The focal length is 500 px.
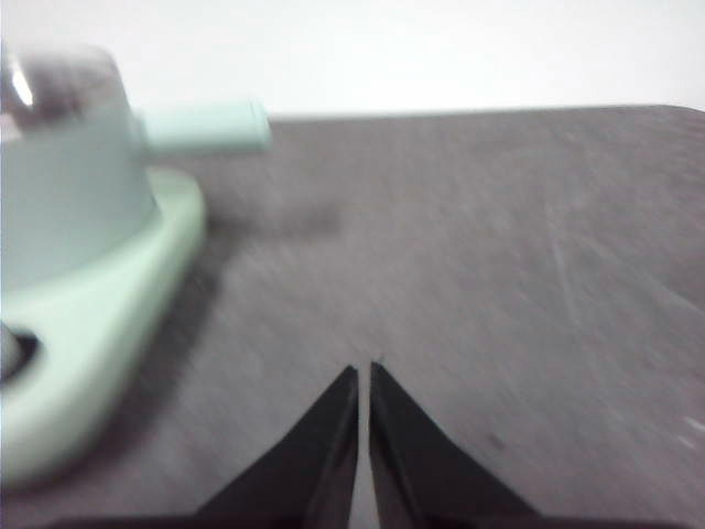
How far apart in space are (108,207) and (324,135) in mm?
382

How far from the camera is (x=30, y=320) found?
0.812 ft

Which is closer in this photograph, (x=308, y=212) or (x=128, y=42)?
(x=308, y=212)

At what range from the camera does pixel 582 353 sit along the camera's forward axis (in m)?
0.295

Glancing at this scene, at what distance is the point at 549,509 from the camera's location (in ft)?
0.708

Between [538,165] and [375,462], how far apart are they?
481 mm

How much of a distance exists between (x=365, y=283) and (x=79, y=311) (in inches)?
7.08

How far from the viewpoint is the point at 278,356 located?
0.299 metres

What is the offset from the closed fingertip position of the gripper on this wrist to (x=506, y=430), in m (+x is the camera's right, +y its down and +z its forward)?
(0.072, 0.055, 0.128)

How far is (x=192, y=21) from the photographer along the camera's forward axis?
0.637 metres

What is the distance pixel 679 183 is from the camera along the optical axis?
483 millimetres

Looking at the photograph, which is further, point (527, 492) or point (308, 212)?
point (308, 212)

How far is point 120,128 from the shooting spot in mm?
286

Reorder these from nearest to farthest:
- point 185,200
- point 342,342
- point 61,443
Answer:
point 61,443 < point 342,342 < point 185,200

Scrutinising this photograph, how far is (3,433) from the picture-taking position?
197 mm

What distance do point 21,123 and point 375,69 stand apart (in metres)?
0.504

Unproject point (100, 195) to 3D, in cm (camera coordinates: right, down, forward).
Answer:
(-14.6, -3.8, 27.9)

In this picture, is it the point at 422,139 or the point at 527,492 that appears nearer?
the point at 527,492

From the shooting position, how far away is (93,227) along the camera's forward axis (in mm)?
279

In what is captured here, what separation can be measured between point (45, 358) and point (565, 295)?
0.305m

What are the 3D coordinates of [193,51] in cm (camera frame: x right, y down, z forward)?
(-22.1, -27.9, 65.7)

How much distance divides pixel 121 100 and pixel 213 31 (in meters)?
0.411

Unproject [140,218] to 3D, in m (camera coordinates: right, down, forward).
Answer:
(-0.138, -0.028, 0.311)

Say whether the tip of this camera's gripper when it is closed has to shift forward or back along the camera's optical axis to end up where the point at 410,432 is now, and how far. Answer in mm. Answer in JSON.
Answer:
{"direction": "back", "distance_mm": 35}

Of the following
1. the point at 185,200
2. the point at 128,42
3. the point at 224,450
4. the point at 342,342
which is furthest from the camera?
the point at 128,42

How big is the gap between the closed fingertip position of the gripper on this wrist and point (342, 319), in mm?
204

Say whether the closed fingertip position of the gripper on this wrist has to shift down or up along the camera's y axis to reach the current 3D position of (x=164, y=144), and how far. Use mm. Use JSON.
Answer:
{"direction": "up", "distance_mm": 103}
